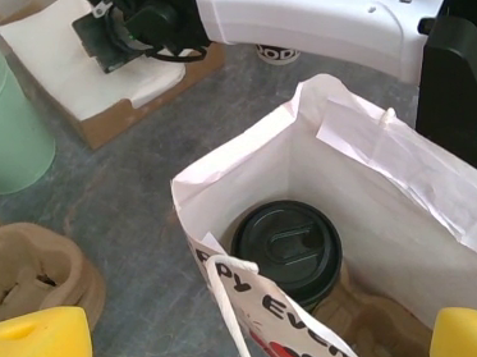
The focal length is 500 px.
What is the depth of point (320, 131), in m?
0.344
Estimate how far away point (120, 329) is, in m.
0.487
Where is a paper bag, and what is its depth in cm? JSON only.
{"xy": [436, 238], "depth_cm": 33.3}
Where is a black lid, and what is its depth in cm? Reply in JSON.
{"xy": [289, 238], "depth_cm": 39.9}
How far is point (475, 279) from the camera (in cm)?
32.8
